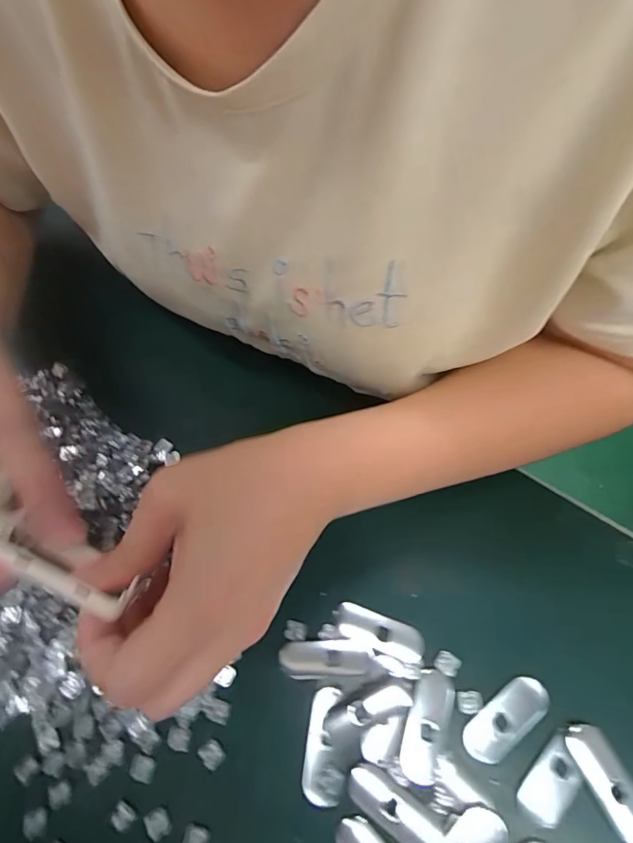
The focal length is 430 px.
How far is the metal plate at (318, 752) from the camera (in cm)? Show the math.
Endpoints: (323, 687), (322, 808)
Physical size ≈ 6.3 cm
Size in the image = √((323 - 322)² + (808 - 687)²) = 121 px
Distance from the camera = focal length · physical size / size in the image = 430 · 6.3 / 121 = 22.4 cm
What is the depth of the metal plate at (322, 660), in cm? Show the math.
Endpoints: (278, 661), (372, 659)
Physical size ≈ 5.2 cm
Size in the image = √((372 - 278)² + (661 - 659)²) = 94 px
Distance from the camera = focal length · physical size / size in the image = 430 · 5.2 / 94 = 23.8 cm
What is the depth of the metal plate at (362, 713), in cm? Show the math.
Endpoints: (324, 735), (407, 687)
Physical size ≈ 5.2 cm
Size in the image = √((407 - 324)² + (735 - 687)²) = 96 px
Distance from the camera = focal length · physical size / size in the image = 430 · 5.2 / 96 = 23.3 cm
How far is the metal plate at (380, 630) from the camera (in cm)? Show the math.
Endpoints: (335, 614), (424, 650)
Physical size ≈ 5.5 cm
Size in the image = √((424 - 335)² + (650 - 614)²) = 96 px
Distance from the camera = focal length · physical size / size in the image = 430 · 5.5 / 96 = 24.6 cm
